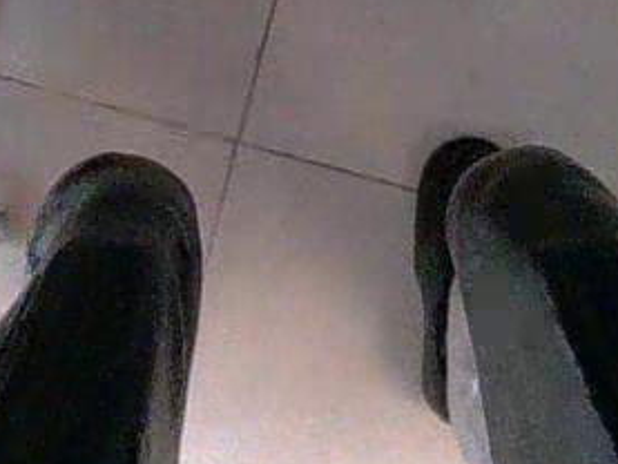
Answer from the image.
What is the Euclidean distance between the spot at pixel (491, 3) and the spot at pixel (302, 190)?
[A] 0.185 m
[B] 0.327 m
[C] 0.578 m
[A] 0.185 m
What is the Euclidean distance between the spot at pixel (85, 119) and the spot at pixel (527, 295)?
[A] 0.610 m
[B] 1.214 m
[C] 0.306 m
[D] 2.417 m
[A] 0.610 m
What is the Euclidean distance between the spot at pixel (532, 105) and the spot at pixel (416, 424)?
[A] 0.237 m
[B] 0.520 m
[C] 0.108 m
[A] 0.237 m
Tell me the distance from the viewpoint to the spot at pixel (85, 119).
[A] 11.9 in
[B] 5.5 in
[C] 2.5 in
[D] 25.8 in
[D] 25.8 in
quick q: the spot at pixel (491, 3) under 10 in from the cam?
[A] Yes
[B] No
[B] No
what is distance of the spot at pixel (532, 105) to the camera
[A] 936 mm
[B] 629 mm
[B] 629 mm
